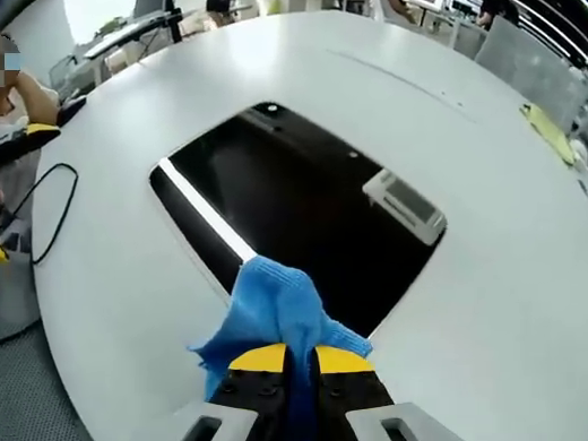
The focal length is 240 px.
Input: Estimate the true distance between the cloth located at (x=273, y=320) and the point at (x=115, y=361). Report lengths in inches.
Output: 5.1
Input: For this image, is the cloth located at (x=273, y=320) less than 8.8 in away from the camera?
Output: yep
Input: Depth to the point at (x=181, y=297), please. Report lengths in inches.
Output: 5.7
Input: Please tell me the depth of the point at (x=327, y=210) as seen from the camera. Report lengths in inches.
Output: 6.8
Input: Is the point at (x=139, y=100) farther from the camera than the point at (x=362, y=51), or is it the other way around?
Output: point at (x=362, y=51)
